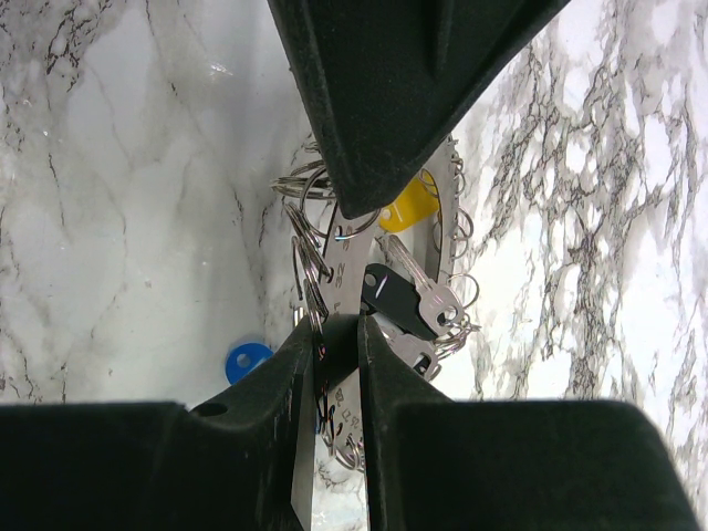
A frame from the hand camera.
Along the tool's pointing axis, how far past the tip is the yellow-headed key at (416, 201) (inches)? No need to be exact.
The yellow-headed key at (416, 201) is 3 in ahead.
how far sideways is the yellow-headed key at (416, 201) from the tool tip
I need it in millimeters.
35 mm to the right, roughly.
